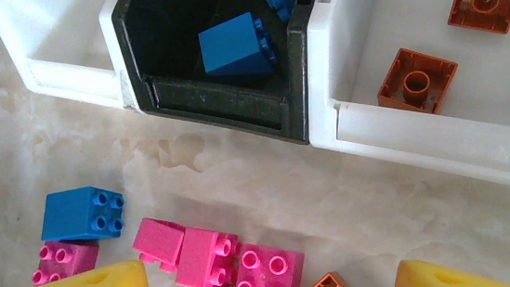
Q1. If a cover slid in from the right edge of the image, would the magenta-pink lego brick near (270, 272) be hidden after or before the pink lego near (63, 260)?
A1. before

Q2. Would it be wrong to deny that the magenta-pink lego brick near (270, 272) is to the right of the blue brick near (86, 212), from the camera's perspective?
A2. yes

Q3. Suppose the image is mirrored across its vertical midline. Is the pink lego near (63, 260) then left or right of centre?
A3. right

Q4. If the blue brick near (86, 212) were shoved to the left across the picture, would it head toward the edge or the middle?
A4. the edge

